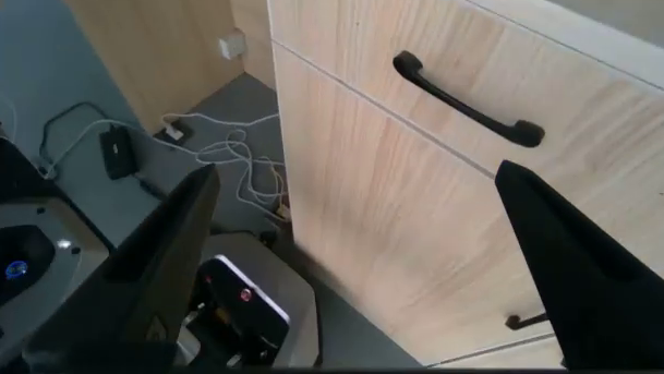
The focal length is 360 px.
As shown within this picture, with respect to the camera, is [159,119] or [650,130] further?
[159,119]

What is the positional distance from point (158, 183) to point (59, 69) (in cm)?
70.7

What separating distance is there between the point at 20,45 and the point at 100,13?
0.86 m

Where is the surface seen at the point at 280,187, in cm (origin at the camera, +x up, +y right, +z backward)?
(0.0, -17.2, -121.2)

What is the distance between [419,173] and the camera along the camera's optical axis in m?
0.42

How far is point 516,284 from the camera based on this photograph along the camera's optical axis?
460 mm

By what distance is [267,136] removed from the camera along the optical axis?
1289mm

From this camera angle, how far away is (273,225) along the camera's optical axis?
3.770 ft

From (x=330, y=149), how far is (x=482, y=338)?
45.5cm

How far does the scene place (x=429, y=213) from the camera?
470 mm

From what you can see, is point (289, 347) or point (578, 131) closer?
point (578, 131)

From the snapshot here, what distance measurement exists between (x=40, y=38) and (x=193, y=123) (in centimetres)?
82.3

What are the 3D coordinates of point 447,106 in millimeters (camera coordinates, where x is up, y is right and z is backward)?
(70, 101, -310)

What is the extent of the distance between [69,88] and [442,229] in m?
1.55

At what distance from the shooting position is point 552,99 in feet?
0.81

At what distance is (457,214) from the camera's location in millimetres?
431

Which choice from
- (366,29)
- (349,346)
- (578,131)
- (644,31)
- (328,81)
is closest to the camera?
(644,31)

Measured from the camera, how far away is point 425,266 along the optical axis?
0.60 m

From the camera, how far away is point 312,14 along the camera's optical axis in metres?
0.34

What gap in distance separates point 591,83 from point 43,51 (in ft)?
6.26

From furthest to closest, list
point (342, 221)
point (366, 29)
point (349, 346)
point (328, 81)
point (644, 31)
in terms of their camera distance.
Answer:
point (349, 346), point (342, 221), point (328, 81), point (366, 29), point (644, 31)

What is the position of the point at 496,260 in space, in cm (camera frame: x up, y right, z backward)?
(-9.2, 20.7, -44.7)

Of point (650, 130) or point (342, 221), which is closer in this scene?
point (650, 130)
